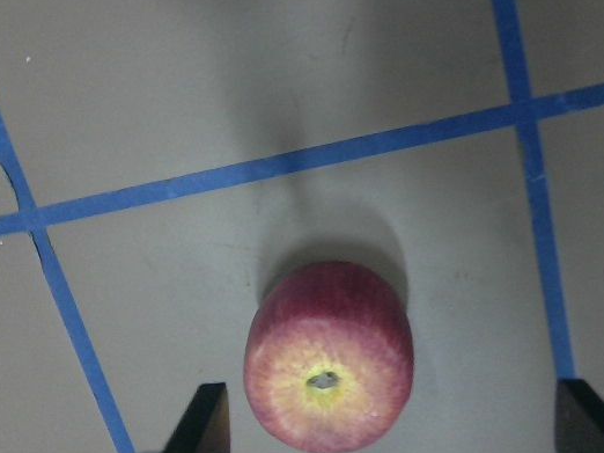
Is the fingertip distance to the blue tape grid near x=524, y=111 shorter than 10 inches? Yes
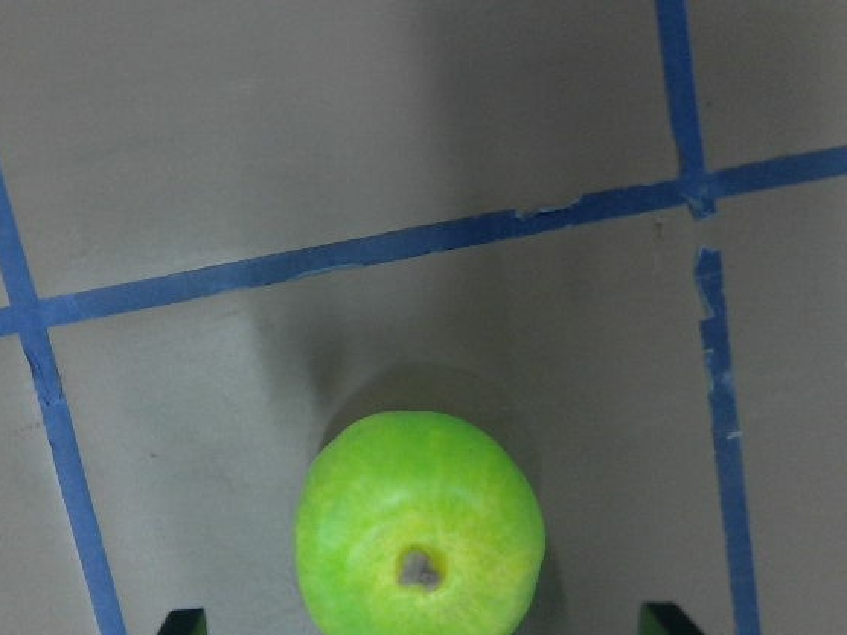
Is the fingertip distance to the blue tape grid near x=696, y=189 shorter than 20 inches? Yes
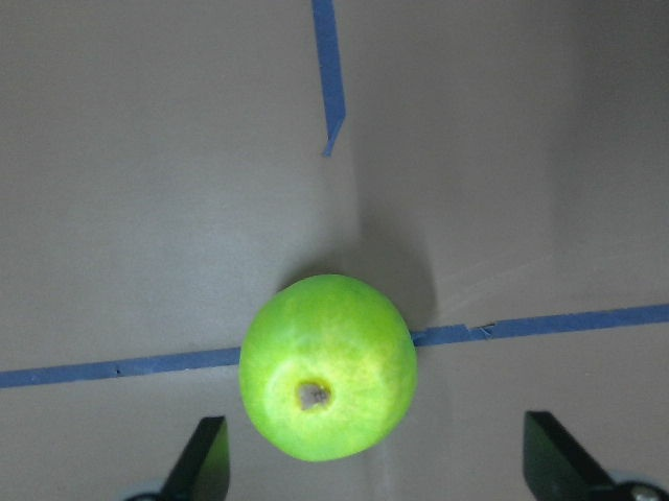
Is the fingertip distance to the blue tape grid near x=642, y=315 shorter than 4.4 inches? No
